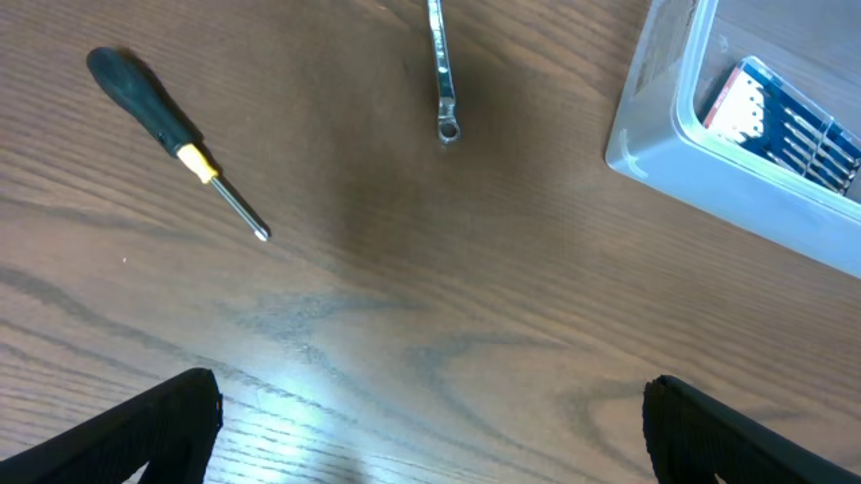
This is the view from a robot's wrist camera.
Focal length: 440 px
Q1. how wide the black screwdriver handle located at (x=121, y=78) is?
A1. Approximately 2.0 cm

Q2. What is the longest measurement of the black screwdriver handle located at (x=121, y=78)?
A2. Approximately 7.6 cm

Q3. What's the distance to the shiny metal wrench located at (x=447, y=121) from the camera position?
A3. Approximately 29.8 cm

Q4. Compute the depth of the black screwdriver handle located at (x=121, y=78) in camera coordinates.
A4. Approximately 25.6 cm

